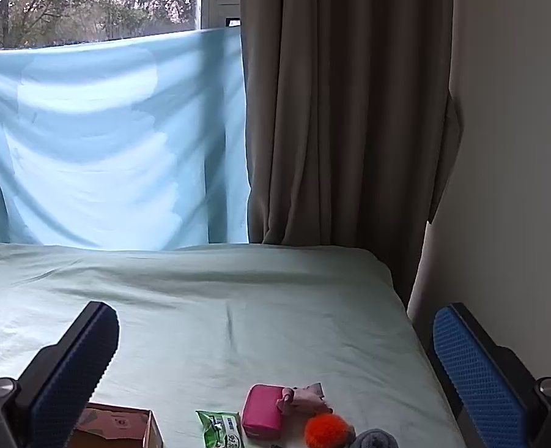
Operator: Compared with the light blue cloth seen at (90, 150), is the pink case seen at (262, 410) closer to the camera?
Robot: Yes.
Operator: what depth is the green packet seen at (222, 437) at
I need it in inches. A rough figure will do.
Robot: ~20 in.
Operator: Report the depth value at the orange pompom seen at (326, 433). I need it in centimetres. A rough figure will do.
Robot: ~50 cm.
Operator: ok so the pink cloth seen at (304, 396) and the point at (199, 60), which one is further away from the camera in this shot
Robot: The point at (199, 60).
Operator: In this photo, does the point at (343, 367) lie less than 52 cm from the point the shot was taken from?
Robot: No.
